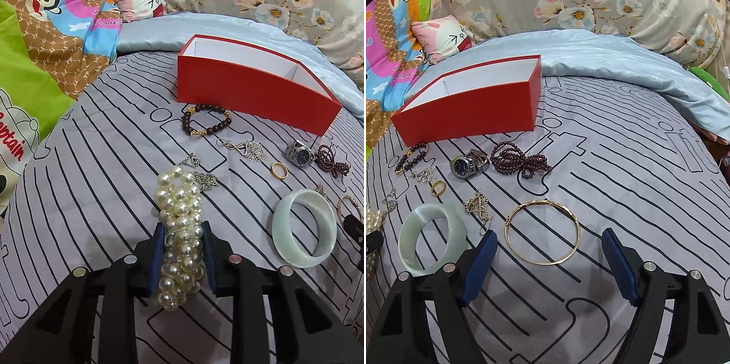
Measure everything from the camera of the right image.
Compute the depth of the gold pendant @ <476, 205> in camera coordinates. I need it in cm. 15.2 cm
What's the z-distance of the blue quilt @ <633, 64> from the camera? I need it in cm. 36.5 cm
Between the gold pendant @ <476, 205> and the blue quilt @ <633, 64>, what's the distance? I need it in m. 0.516 m
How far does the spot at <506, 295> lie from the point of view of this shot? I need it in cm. 10.4 cm
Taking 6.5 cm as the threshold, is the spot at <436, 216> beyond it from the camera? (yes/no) yes
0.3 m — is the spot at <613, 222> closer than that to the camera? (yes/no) yes
